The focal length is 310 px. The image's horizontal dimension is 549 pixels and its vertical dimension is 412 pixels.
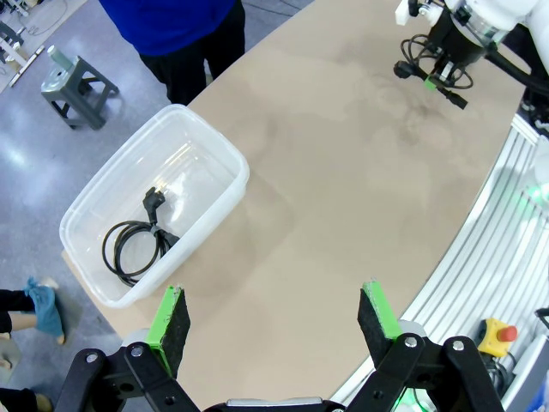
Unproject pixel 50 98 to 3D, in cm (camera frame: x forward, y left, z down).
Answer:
(141.6, 132.6, -67.5)

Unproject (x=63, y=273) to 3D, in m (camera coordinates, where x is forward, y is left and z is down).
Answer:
(1.524, 1.249, 0.363)

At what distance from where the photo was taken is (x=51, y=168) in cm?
171.8

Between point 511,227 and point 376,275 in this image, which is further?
point 511,227

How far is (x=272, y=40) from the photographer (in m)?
0.675

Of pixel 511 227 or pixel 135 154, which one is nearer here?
pixel 135 154

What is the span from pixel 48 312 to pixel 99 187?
1.369m

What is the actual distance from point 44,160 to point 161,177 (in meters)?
1.830

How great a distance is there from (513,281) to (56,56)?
2140 millimetres

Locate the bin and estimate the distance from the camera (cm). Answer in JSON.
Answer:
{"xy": [231, 162], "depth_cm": 52.4}

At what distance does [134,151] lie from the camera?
517mm

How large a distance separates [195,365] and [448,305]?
1.859 ft

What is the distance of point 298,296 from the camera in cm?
52.4

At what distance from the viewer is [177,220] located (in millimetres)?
572

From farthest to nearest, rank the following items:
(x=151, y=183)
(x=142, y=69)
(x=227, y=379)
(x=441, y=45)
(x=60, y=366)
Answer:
1. (x=142, y=69)
2. (x=60, y=366)
3. (x=151, y=183)
4. (x=227, y=379)
5. (x=441, y=45)

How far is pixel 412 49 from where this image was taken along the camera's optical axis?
2.105 ft

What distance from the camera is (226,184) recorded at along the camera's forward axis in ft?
1.907

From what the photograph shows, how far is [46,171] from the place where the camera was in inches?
67.61
